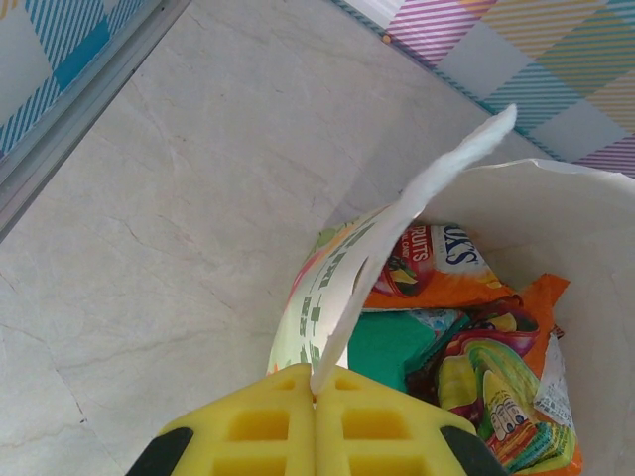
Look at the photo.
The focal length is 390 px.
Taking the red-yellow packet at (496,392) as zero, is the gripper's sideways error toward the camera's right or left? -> Left
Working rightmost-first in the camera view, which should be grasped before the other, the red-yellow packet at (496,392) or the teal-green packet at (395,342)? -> The red-yellow packet
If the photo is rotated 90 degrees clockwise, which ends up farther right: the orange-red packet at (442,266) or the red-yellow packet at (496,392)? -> The orange-red packet
